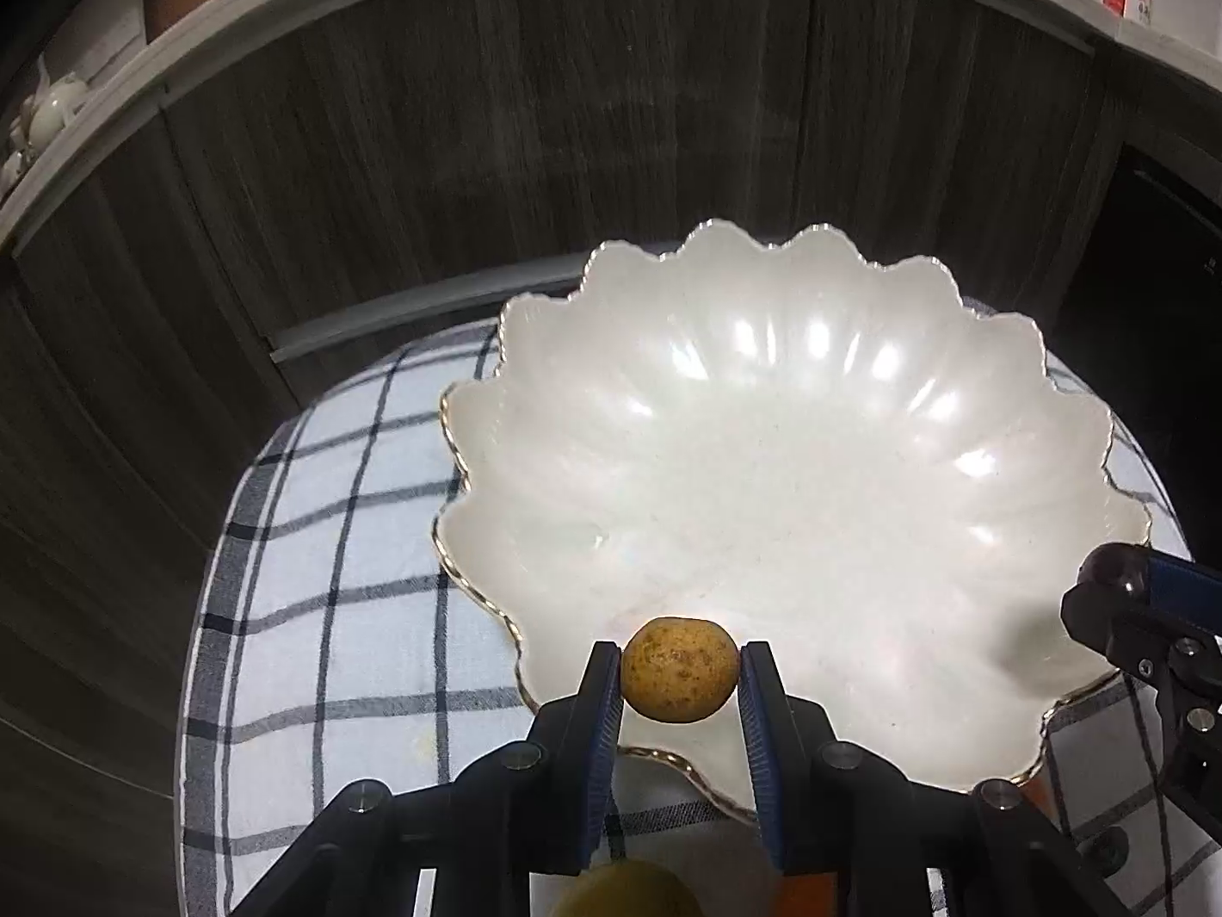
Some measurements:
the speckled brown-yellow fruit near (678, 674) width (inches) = 1.0
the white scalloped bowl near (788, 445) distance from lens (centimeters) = 25.2
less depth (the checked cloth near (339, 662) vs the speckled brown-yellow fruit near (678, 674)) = speckled brown-yellow fruit
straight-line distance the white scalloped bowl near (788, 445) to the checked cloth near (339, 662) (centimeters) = 23.3
